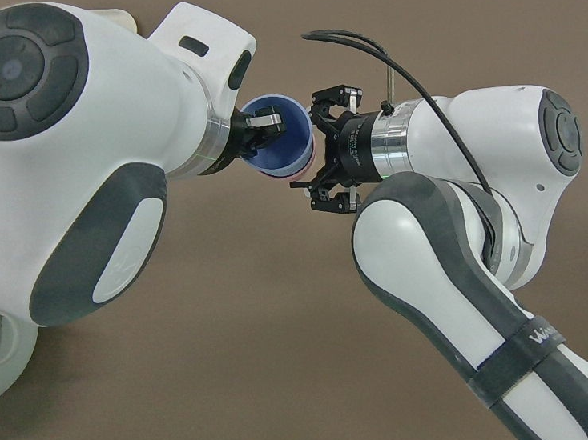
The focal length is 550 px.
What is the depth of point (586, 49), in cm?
88.5
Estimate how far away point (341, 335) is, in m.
0.837
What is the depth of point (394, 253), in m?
0.378
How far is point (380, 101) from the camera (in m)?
0.877
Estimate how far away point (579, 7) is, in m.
0.889
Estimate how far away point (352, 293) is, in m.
0.842
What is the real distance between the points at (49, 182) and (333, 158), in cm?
34.7
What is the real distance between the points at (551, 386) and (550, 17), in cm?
71.6
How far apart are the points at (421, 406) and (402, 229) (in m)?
0.537
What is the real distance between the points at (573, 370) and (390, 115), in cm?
27.4
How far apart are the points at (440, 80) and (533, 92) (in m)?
0.464
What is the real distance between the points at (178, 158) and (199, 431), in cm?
60.0
